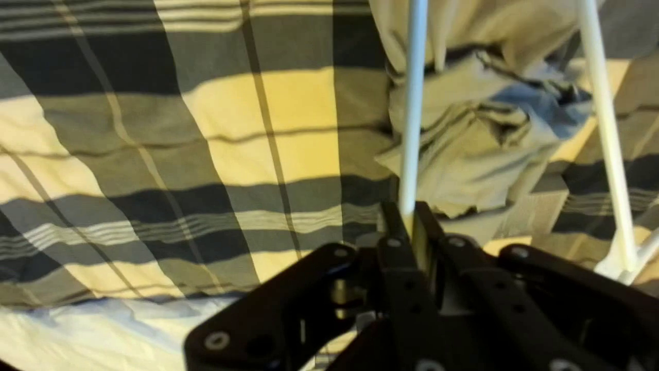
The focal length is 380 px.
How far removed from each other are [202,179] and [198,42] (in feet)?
0.59

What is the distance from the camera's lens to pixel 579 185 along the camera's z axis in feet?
1.64

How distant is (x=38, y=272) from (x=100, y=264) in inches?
4.29

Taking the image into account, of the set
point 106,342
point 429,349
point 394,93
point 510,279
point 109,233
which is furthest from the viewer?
point 106,342

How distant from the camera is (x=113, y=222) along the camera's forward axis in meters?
0.52

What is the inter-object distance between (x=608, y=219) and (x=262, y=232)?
0.50 m

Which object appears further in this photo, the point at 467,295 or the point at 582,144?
the point at 582,144

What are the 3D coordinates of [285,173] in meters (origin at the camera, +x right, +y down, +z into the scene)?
(-0.057, -0.017, 0.473)

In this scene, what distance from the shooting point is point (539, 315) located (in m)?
0.09

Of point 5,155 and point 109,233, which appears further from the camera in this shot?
point 109,233

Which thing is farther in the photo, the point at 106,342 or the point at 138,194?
the point at 106,342

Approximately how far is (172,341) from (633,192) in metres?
0.79

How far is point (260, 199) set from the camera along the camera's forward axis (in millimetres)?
500

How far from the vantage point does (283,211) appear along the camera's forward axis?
0.52m

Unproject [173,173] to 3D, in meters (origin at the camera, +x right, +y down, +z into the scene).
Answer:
(-0.195, -0.017, 0.466)

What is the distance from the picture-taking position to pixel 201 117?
1.354 feet

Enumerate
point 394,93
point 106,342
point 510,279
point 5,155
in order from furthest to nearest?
point 106,342 → point 5,155 → point 394,93 → point 510,279

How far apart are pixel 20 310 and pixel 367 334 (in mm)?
828

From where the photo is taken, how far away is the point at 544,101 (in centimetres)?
33.8

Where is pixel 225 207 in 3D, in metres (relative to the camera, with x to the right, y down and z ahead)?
(-0.143, 0.028, 0.507)

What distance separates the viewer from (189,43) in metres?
0.35

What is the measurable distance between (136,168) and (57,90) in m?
0.12

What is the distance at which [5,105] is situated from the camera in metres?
0.39
